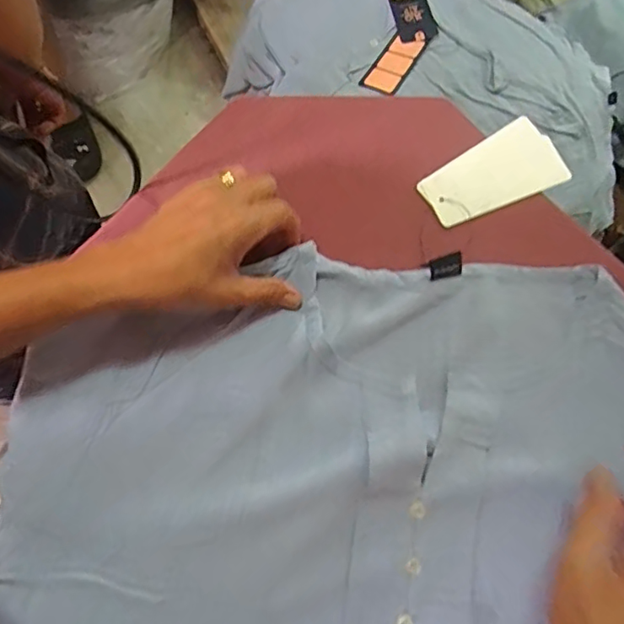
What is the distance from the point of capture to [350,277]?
411 millimetres

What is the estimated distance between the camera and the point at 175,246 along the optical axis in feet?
1.122

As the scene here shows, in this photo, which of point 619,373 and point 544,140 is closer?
point 619,373

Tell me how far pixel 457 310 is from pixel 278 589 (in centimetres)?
22.5

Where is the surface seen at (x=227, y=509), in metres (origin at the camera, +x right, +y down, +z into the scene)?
(-0.055, 0.129, 0.354)

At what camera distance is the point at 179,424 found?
372mm

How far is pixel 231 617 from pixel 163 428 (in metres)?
0.126

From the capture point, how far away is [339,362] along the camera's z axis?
0.388 meters

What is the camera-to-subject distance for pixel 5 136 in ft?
1.788

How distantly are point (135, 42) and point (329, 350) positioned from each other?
52.54 inches

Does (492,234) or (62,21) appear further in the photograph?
(62,21)

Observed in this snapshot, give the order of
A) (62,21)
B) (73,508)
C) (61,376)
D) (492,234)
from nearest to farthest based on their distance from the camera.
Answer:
(73,508)
(61,376)
(492,234)
(62,21)

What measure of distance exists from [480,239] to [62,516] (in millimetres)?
358

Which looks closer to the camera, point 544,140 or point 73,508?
point 73,508

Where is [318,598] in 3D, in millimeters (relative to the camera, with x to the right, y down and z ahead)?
(4, 178, 337)

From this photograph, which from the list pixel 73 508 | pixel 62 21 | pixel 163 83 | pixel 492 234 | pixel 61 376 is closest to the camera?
pixel 73 508

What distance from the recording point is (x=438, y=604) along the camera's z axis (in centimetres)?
34.3

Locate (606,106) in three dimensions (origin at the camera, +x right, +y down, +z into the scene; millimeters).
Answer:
(353, -246, 651)

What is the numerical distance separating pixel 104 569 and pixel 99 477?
0.184 feet

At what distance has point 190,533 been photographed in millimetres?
349

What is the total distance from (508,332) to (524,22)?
47.1 cm

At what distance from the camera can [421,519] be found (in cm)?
35.7

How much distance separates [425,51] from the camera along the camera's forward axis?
0.633 m
